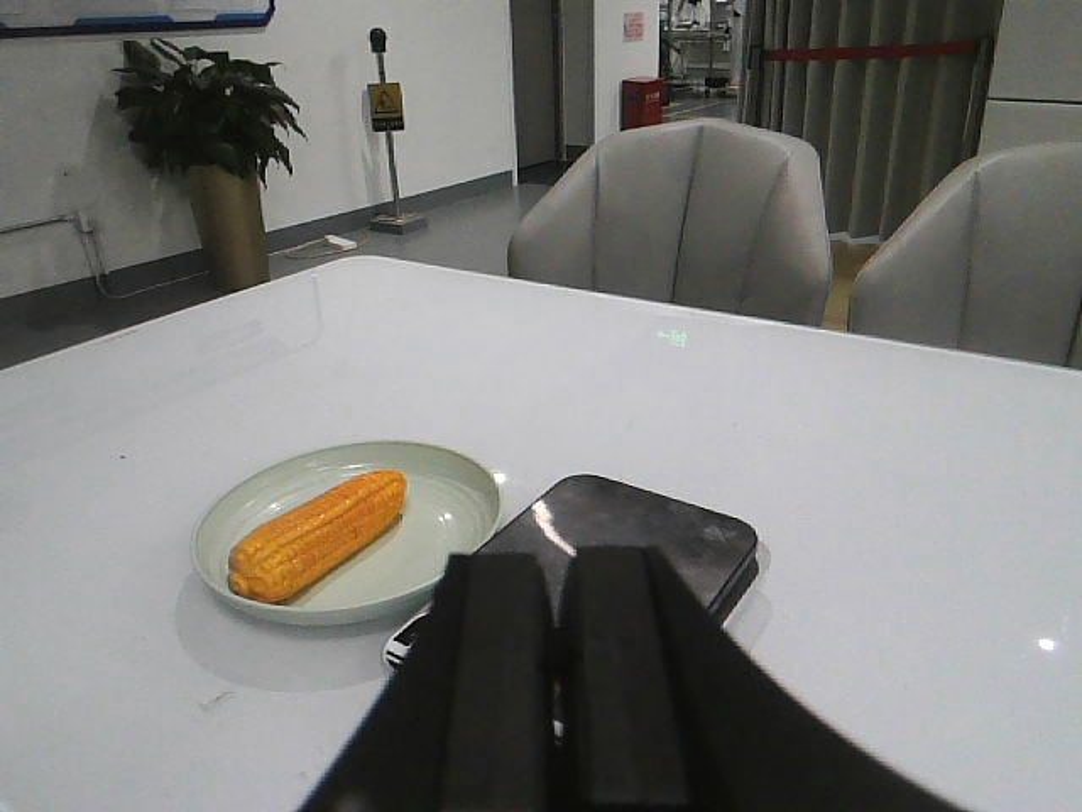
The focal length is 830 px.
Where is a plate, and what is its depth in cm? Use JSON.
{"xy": [452, 494], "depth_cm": 59.4}
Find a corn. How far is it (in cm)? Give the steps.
Position in the image: (295, 548)
Endpoints: (232, 589), (405, 478)
Size in pixels = sqrt((405 - 232)^2 + (589 - 478)^2) = 206 px
True size: about 13.1 cm
Distance from the camera = focal length * true size / size in pixels = 830 * 13.1 / 206 = 52.8 cm
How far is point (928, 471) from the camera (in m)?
0.622
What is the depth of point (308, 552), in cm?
49.6
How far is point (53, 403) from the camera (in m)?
0.793
